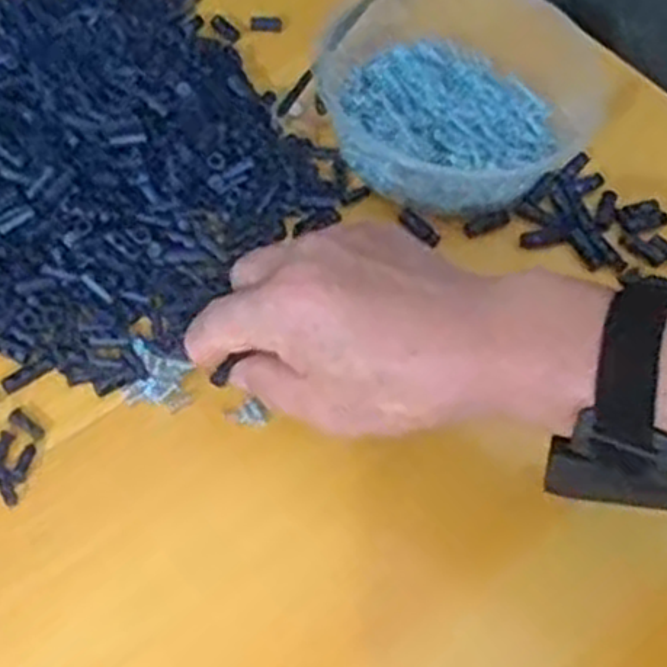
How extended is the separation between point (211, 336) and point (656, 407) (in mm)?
172

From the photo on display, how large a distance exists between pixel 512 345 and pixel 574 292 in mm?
31

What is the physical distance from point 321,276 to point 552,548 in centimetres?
15.3

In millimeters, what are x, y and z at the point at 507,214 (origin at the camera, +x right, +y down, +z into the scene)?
(86, -59, 527)

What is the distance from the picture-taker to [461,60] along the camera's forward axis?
56.2 cm

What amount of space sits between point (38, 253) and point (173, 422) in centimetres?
9.9

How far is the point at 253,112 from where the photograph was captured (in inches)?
21.19

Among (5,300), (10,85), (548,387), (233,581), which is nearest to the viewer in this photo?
(548,387)

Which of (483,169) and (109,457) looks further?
(483,169)

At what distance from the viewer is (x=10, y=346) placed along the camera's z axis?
0.46 metres

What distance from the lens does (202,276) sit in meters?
0.49

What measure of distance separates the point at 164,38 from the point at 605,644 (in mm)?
356

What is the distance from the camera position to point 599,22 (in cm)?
105.5

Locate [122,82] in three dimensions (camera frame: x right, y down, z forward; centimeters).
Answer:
(-10.3, -12.4, 50.6)

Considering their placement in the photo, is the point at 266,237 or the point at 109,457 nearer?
the point at 109,457

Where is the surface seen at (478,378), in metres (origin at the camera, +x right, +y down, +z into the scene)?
(0.052, 0.016, 0.387)

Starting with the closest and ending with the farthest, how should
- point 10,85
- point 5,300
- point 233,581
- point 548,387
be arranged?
point 548,387 < point 233,581 < point 5,300 < point 10,85

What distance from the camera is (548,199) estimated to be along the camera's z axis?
53.7cm

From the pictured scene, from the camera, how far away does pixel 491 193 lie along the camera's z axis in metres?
0.52

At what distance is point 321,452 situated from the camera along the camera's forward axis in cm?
45.0

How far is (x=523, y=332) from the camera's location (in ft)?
1.27

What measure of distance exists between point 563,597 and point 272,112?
0.27 m

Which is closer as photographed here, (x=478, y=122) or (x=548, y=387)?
(x=548, y=387)
